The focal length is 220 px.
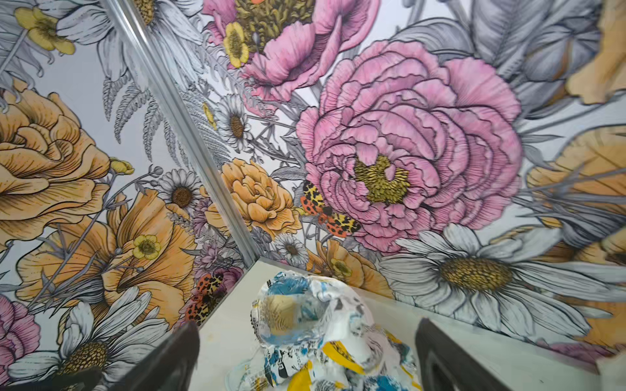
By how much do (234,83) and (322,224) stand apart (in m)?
0.345

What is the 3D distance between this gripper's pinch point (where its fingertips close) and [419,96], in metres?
0.309

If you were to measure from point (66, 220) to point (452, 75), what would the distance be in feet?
2.233

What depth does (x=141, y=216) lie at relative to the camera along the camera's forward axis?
1.723ft

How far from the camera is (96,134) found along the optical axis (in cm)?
44.8

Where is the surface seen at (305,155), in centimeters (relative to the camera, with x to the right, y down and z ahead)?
(-0.2, -9.6, 44.7)

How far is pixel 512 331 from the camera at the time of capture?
0.412 metres

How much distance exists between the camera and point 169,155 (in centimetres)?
56.3

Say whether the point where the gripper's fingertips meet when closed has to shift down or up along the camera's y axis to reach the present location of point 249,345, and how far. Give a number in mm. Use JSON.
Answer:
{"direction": "down", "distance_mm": 267}

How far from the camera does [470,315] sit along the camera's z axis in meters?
0.446

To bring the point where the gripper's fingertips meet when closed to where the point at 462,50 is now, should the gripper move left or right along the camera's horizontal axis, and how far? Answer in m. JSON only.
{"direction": "right", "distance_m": 0.175}

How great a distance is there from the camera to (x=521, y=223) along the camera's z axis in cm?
30.6

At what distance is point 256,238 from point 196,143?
13.21 inches

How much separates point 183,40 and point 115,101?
0.628 feet

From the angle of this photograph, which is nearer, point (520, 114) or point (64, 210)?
point (520, 114)

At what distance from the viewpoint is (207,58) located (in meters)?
0.438

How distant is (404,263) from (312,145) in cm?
29.8

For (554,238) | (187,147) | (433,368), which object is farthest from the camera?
(187,147)

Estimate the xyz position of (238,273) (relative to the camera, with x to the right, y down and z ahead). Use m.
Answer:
(-0.246, 0.225, 0.784)

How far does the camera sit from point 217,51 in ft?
1.367

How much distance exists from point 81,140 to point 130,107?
116 mm

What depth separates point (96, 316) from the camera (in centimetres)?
47.3

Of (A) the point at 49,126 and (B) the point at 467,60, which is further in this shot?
(A) the point at 49,126

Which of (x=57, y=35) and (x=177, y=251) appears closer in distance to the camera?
(x=57, y=35)

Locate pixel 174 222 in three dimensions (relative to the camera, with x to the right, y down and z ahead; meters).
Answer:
(-0.356, 0.041, 0.590)

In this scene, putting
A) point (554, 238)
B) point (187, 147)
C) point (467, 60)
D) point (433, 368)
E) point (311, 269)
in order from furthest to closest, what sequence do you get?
point (311, 269) > point (187, 147) > point (554, 238) > point (467, 60) > point (433, 368)

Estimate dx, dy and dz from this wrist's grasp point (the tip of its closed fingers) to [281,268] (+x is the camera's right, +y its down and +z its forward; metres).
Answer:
(-0.082, 0.139, 0.617)
